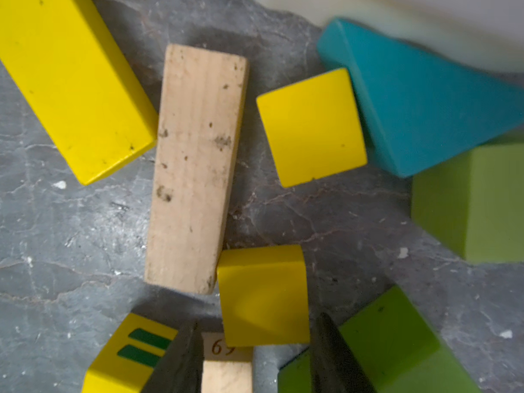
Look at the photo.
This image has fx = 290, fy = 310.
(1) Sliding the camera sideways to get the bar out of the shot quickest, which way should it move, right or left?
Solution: Right
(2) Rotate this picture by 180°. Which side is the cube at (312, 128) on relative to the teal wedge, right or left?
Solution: Right
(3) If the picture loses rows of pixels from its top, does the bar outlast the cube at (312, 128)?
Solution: No
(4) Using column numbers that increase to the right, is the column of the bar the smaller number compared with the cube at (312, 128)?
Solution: Yes
